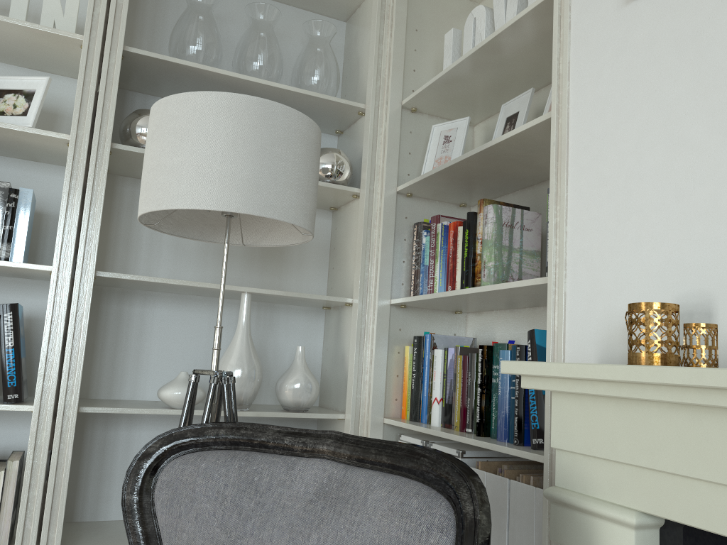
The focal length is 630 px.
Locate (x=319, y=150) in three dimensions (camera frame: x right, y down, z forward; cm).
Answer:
(-11, -30, 157)

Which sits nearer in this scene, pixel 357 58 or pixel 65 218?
pixel 65 218

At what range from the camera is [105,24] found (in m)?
2.05

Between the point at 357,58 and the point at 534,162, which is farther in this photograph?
the point at 357,58

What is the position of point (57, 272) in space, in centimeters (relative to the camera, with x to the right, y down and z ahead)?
(-89, 0, 183)

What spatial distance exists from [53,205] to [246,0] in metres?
1.13

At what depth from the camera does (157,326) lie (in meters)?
2.29

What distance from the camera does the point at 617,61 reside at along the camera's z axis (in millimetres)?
1288

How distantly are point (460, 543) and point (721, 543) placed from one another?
350mm

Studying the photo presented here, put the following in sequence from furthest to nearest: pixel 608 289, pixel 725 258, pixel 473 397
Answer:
pixel 473 397 > pixel 608 289 > pixel 725 258

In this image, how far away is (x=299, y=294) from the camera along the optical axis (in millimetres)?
2181

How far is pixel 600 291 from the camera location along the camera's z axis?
1255mm

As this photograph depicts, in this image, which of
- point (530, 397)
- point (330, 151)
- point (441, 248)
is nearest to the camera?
point (530, 397)

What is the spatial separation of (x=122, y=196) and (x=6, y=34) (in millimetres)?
616

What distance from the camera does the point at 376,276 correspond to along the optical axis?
2237 mm

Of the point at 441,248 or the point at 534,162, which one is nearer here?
the point at 534,162

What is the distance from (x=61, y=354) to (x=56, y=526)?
48cm

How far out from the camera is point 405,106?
2317mm

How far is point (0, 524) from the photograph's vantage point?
1.76m

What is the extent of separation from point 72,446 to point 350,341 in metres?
0.93

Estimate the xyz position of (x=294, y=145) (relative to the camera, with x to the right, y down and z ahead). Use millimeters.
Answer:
(-160, -293, 1455)

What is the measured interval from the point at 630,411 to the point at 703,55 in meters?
0.64

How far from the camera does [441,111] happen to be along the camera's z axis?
2.35 metres
